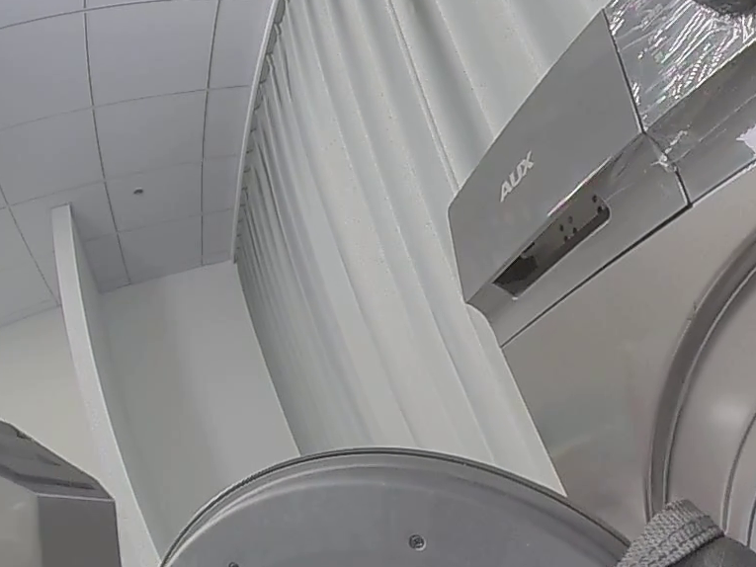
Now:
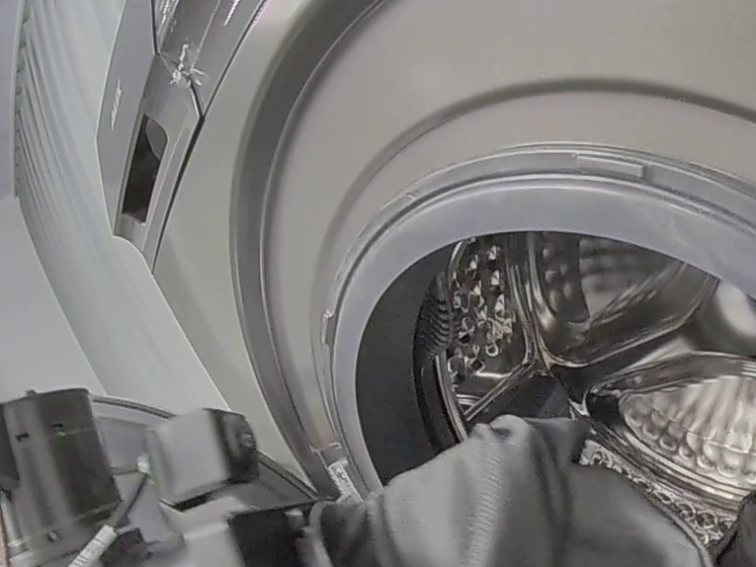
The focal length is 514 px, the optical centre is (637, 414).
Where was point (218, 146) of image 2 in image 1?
[704, 235]
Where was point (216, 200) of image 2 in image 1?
[674, 286]
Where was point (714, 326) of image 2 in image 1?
out of view
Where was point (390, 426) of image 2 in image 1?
out of view
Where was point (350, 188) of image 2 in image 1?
out of view
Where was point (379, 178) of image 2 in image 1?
out of view
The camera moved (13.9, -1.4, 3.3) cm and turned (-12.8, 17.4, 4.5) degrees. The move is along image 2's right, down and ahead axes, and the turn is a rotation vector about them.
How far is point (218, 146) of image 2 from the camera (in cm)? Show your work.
In image 1: (704, 235)
Lens distortion: too large to triangulate
Estimated depth ≈ 16.9 cm
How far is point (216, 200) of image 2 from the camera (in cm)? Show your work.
In image 1: (674, 286)
Lens distortion: too large to triangulate
Estimated depth ≈ 19.1 cm
